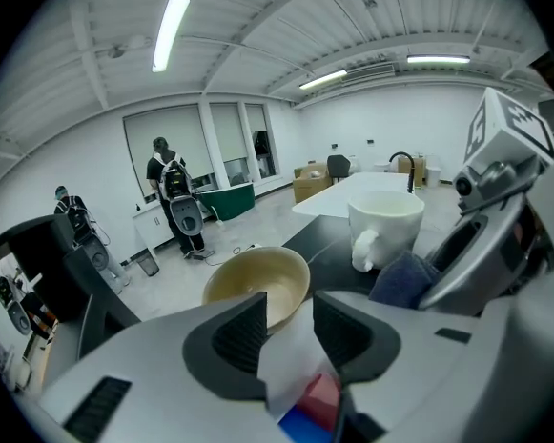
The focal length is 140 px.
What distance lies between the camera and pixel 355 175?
1.670 metres

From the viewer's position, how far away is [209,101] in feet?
8.377

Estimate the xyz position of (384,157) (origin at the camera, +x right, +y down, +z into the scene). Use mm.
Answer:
(2969, -1807, 3215)

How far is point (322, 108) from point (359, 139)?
1.534 m

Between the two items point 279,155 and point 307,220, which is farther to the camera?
point 279,155

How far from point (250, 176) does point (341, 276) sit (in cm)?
407.9

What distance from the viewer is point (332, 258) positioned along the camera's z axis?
21.9cm

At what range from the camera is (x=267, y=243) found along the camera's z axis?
1.795 m

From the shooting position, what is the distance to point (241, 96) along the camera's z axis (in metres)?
2.974

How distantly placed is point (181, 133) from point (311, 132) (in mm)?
3841

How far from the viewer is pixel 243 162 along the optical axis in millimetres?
3729

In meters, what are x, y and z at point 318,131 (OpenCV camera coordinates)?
(1.309, -2.965, 4.189)

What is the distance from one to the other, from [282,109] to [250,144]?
67.32 inches

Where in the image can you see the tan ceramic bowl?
(256, 277)

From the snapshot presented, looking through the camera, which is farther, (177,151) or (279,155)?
(279,155)

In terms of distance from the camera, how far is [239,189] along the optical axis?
2815mm

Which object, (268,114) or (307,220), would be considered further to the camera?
(268,114)

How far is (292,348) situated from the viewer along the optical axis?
13.5 centimetres
